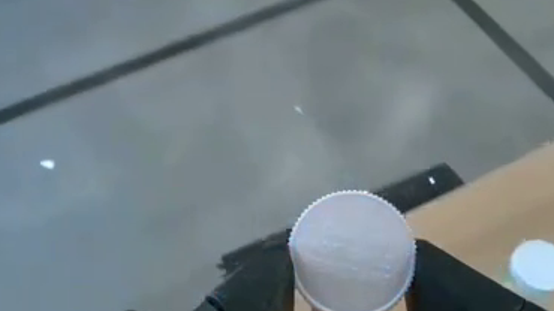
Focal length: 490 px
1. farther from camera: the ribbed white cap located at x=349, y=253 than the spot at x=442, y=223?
no
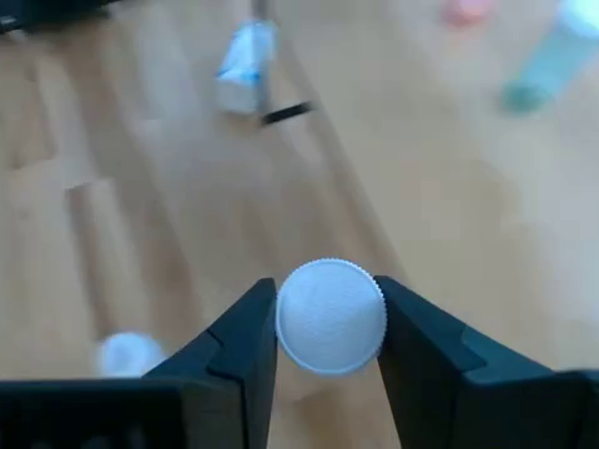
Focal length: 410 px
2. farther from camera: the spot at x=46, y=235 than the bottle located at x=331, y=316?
yes
